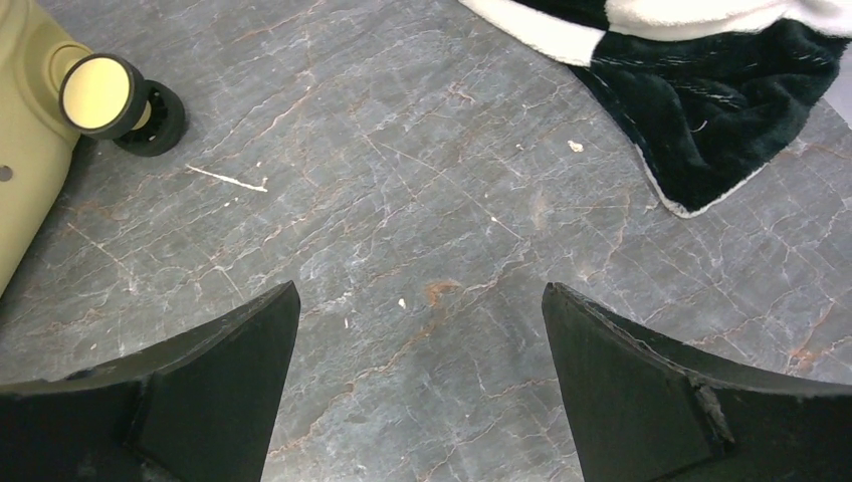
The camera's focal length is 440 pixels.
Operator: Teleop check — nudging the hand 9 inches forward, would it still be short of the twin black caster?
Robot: no
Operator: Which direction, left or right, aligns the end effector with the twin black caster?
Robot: left
